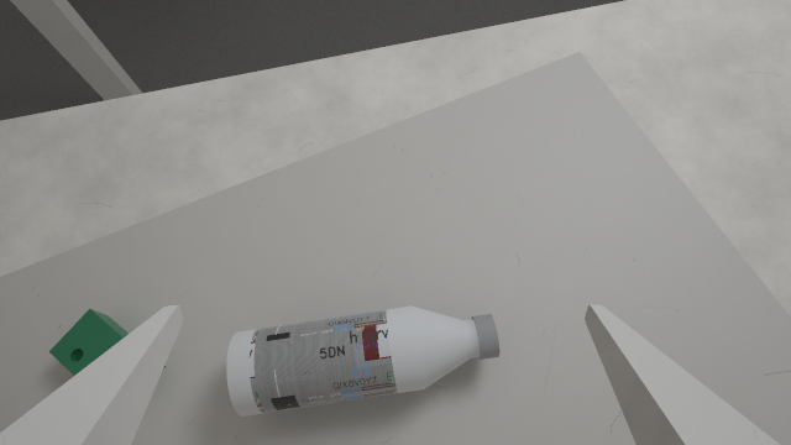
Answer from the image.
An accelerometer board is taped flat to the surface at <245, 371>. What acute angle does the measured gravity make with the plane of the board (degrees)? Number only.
81
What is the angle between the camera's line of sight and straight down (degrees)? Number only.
25
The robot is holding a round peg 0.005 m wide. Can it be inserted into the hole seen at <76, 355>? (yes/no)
Yes.
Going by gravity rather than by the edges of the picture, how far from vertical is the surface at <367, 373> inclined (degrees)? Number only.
54
